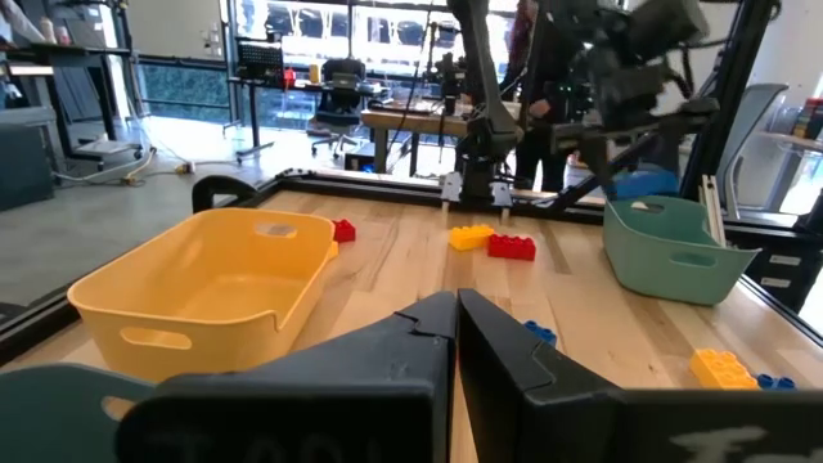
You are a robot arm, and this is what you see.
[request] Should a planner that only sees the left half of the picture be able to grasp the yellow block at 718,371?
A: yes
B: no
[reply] B
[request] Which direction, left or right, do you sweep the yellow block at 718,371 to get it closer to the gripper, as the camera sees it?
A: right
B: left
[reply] B
